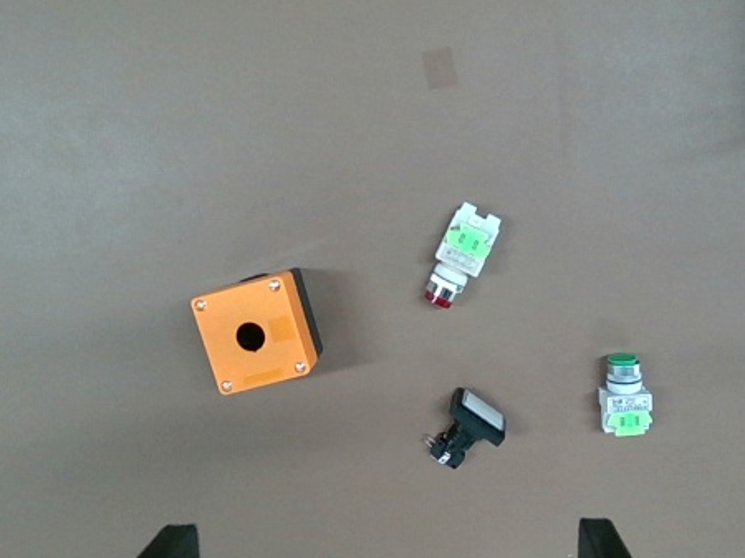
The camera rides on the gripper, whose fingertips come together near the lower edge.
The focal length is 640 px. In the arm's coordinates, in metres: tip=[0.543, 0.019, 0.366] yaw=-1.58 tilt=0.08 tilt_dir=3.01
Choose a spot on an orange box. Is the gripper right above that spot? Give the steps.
Orange box: at (257, 327)
Going straight down, the gripper lands at: (425, 296)
Gap right in the image ≈ -0.129 m
Gap up in the image ≈ -0.016 m
Image right, in the arm's axes = (cos(yaw), sin(yaw)) = (cos(-1.58), sin(-1.58)) = (-0.009, -1.000)
Image up, in the arm's axes = (-sin(yaw), cos(yaw)) = (1.000, -0.009)
Move = gap right × image right + gap up × image up = -0.129 × (-0.009, -1.000) + (-0.016) × (1.000, -0.009) = (-0.015, 0.129) m
New position = tip + move = (0.543, 0.019) + (-0.015, 0.129) = (0.528, 0.148) m
Distance to move = √((-0.015)² + 0.129²) = 0.130 m
Lined up (within 0.02 m)? 0.130 ≥ 0.02, so no
